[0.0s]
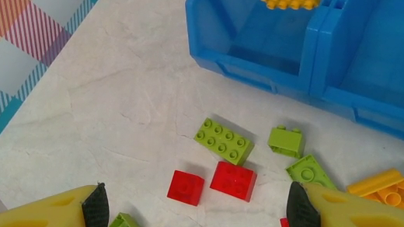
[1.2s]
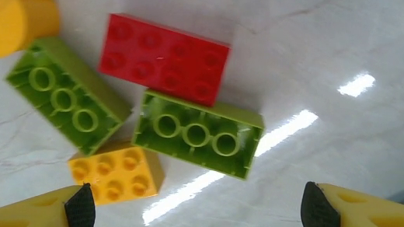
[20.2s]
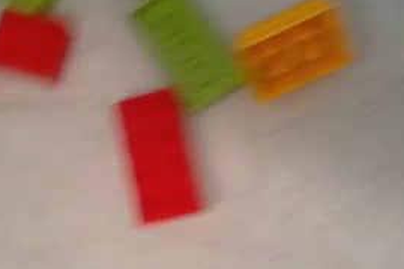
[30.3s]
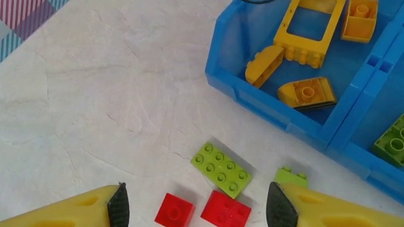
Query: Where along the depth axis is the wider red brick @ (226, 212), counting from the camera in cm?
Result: 31.5 cm
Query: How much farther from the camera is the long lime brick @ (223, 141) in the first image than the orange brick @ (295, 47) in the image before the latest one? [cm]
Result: 7.7 cm
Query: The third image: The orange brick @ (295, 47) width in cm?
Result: 3.6 cm
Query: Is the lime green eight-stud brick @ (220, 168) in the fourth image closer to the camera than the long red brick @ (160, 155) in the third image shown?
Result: No
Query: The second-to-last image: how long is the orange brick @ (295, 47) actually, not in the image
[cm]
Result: 5.0 cm
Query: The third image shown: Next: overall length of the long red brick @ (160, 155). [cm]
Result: 6.3 cm
